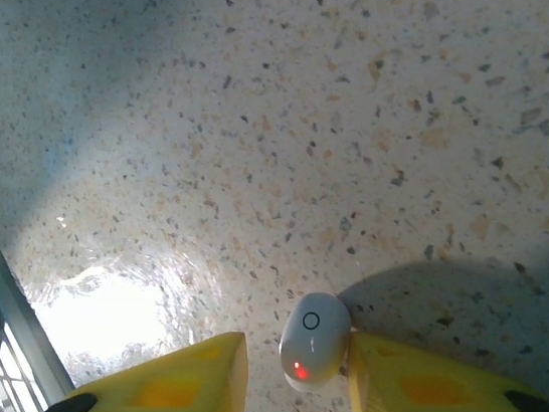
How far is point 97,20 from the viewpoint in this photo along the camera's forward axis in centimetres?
15.7

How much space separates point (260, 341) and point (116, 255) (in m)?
0.081

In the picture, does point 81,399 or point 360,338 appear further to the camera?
point 360,338

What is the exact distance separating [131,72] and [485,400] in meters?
0.145

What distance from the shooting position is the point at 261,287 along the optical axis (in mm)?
116

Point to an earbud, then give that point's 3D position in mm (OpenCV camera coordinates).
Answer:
(315,357), at (9, 35, 91)

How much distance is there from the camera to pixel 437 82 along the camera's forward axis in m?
0.079

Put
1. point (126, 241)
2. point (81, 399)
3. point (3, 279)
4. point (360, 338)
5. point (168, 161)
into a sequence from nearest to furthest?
point (81, 399)
point (360, 338)
point (168, 161)
point (126, 241)
point (3, 279)

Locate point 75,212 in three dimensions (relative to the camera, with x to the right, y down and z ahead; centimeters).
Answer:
(-9.3, 0.3, 18.7)

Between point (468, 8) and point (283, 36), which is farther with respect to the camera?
point (283, 36)

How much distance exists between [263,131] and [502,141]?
0.060m

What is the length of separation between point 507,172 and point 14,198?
254mm

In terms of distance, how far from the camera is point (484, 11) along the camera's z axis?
7.2 centimetres

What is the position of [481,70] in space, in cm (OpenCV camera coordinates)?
(4.0, -2.6, 7.3)

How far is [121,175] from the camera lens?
0.158 m

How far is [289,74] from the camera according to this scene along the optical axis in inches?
4.01

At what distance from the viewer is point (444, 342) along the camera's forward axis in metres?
0.084

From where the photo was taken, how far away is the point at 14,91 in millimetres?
217
